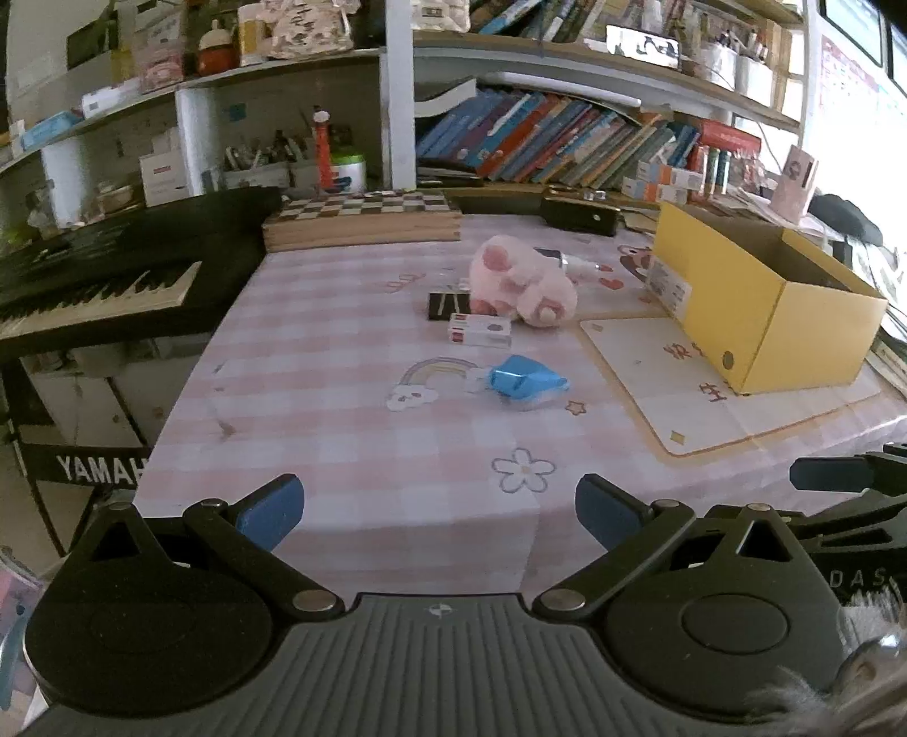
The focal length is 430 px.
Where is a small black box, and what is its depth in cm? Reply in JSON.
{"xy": [448, 305], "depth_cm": 40.6}
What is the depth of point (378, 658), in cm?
4.8
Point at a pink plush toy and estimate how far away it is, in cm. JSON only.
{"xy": [522, 281], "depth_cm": 36.5}
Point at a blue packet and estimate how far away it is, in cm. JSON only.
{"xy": [525, 383], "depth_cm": 29.9}
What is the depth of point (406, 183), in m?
0.67
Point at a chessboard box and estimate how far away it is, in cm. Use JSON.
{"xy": [363, 219], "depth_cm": 55.6}
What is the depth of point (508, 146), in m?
0.71
